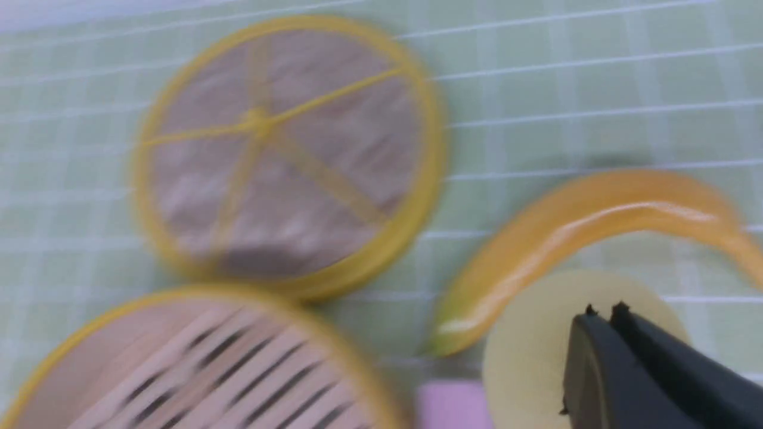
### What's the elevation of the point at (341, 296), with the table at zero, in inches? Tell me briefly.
Its height is 0.0 inches.

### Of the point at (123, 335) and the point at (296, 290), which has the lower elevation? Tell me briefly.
It's the point at (296, 290).

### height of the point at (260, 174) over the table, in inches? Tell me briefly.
Its height is 1.1 inches.

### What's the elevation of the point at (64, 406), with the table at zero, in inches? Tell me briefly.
It's 2.0 inches up.

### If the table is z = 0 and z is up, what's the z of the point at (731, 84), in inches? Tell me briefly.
It's 0.0 inches up.

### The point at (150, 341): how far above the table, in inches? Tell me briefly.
It's 1.3 inches up.

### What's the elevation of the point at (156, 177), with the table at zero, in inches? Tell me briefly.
Its height is 1.1 inches.

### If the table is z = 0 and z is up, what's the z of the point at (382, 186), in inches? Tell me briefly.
Its height is 0.7 inches.

